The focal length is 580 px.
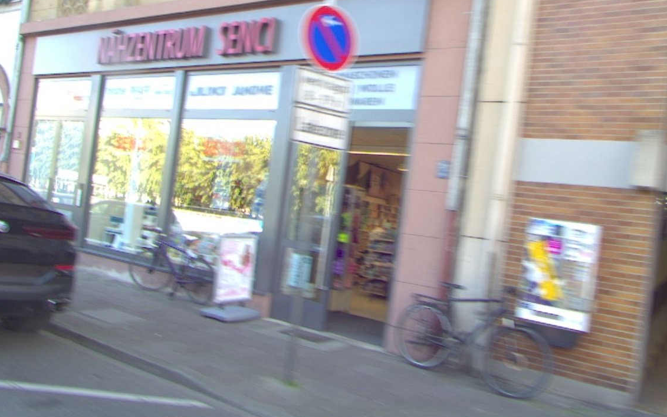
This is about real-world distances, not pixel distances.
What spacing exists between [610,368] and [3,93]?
13.4 m

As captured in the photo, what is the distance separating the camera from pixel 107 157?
38.4ft

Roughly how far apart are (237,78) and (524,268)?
539 centimetres

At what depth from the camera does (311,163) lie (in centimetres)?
1280

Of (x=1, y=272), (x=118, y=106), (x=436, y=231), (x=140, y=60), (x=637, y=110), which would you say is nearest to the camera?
(x=1, y=272)

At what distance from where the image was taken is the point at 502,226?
20.9 ft

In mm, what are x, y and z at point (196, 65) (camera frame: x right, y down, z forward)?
(-2185, -2218, 9611)

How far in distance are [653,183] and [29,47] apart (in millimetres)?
12577

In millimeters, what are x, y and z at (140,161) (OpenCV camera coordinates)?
(-3486, -819, 10850)

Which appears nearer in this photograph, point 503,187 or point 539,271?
point 539,271

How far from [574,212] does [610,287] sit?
82cm

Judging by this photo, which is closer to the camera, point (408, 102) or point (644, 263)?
point (644, 263)

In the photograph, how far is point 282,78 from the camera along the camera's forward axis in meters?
8.53

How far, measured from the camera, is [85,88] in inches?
470

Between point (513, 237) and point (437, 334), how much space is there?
53.6 inches

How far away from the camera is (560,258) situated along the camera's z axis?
226 inches

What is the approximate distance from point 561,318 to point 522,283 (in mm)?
651

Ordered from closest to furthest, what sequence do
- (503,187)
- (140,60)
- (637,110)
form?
1. (637,110)
2. (503,187)
3. (140,60)

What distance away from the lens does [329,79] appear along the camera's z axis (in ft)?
17.8

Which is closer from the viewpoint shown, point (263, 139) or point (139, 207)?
point (139, 207)

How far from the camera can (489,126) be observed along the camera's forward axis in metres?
6.59

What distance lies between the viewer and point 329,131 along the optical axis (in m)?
5.41

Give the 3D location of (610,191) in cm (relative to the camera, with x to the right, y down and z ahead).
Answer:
(282, -17, 577)
